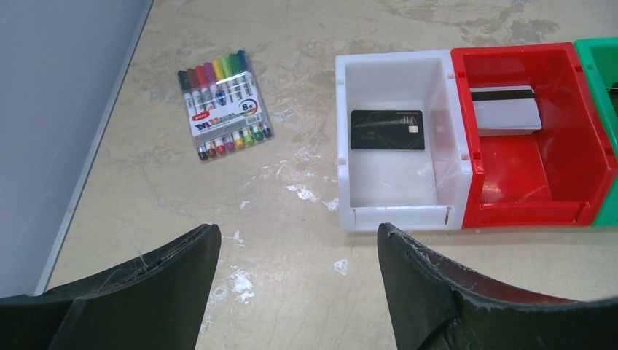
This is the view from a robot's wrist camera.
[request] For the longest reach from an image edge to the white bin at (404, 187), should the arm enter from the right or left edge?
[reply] left
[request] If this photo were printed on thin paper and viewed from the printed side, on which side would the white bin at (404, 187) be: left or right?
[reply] right
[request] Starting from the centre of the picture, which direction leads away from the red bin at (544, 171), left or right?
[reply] left
